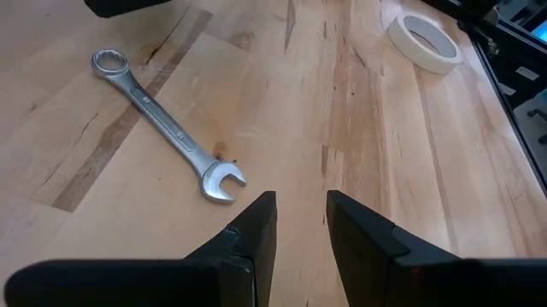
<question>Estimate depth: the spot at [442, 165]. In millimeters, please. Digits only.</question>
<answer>243</answer>
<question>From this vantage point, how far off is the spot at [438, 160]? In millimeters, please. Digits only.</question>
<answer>244</answer>
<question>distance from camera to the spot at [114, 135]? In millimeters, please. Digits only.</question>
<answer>150</answer>
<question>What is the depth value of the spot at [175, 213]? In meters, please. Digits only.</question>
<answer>0.139</answer>
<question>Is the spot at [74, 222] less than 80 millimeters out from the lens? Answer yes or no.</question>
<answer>No</answer>
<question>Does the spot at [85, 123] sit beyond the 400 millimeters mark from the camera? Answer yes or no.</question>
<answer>No</answer>
